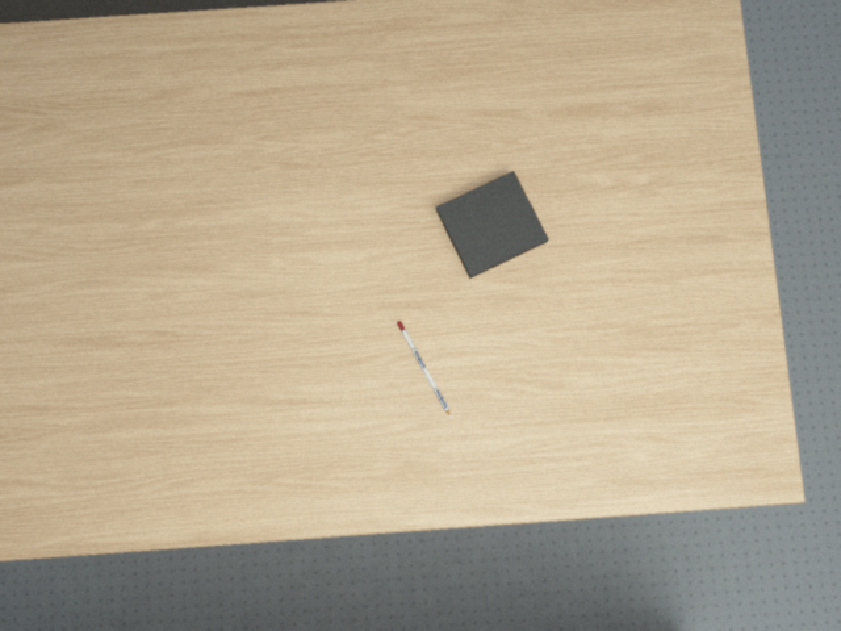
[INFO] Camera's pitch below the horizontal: 82°
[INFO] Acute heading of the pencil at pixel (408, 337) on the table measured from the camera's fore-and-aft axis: 29°
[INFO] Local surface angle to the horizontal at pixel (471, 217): 0°
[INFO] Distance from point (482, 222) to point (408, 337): 18 cm
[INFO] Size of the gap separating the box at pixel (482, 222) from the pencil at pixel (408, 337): 11 cm
